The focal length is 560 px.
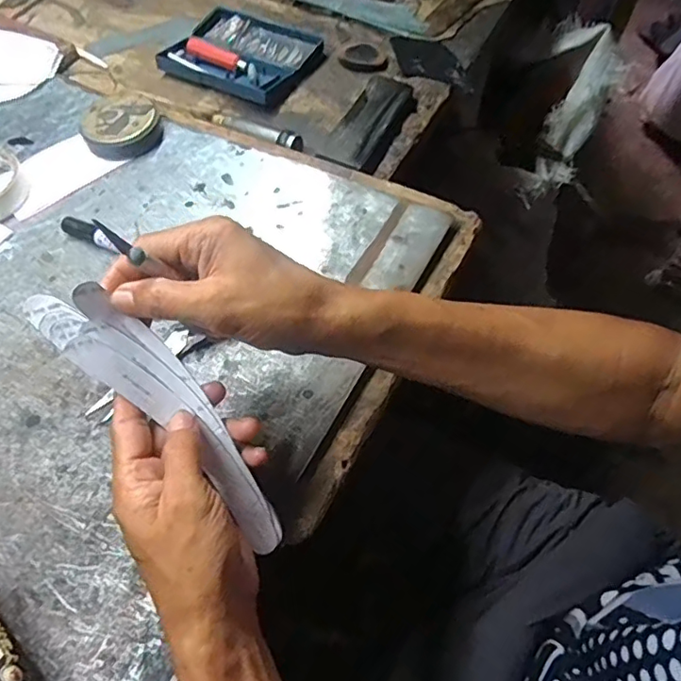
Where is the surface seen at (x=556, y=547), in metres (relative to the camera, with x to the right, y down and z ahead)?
(0.197, 0.189, 0.507)

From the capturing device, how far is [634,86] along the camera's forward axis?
2050mm

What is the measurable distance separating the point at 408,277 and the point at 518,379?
0.477ft

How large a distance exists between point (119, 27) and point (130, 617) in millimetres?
703

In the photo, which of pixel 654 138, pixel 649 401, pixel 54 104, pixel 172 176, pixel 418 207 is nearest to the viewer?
pixel 649 401

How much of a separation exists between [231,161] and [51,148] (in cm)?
18.0

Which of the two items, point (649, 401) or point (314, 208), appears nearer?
point (649, 401)

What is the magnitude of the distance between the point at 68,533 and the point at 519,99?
1017 mm

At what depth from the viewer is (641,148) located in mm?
1781

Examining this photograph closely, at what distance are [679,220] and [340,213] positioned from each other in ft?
5.062

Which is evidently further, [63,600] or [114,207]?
[114,207]

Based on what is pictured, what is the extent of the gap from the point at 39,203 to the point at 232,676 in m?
0.454

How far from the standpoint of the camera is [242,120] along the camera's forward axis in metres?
0.593

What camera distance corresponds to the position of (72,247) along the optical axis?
0.497m

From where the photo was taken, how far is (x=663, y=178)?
171.1 centimetres

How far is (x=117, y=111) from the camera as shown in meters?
0.557

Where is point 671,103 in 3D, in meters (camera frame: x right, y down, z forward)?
(1.080, -0.775, 1.817)

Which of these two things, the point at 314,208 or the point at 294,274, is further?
the point at 314,208

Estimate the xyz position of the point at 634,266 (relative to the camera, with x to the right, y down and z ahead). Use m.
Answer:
(0.864, -0.218, 1.636)

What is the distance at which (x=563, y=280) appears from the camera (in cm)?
172.3

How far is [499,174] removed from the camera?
87.9cm

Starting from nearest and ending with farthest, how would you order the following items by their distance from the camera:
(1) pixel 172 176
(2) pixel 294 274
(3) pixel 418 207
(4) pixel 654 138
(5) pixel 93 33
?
(2) pixel 294 274, (3) pixel 418 207, (1) pixel 172 176, (5) pixel 93 33, (4) pixel 654 138

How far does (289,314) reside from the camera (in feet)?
0.990
